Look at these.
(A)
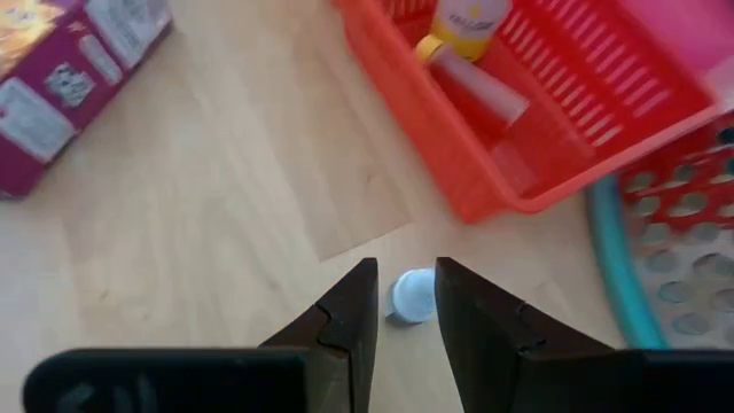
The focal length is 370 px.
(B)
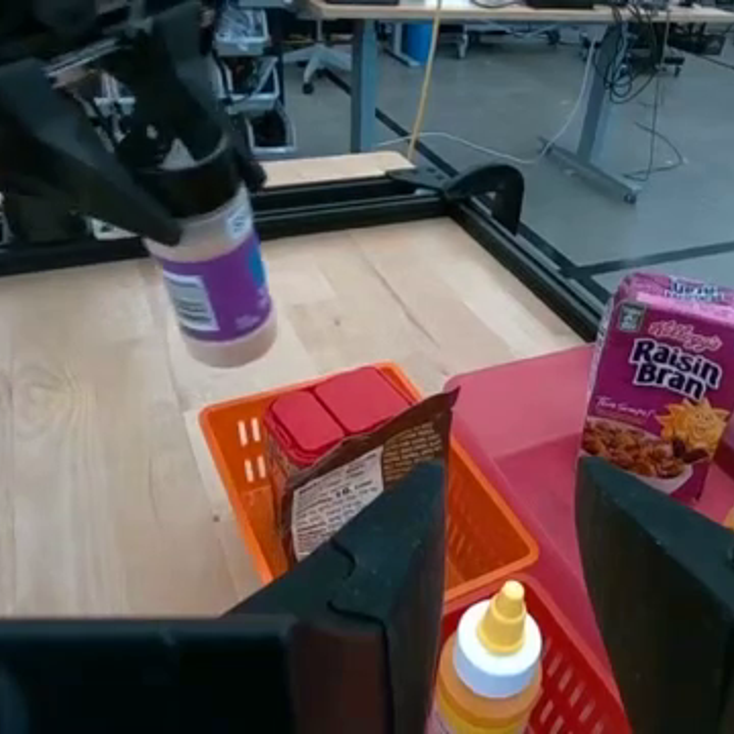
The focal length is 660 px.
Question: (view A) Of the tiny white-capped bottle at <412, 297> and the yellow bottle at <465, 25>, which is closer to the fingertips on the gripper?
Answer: tiny white-capped bottle

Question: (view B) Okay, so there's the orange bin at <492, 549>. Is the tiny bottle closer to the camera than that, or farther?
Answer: closer

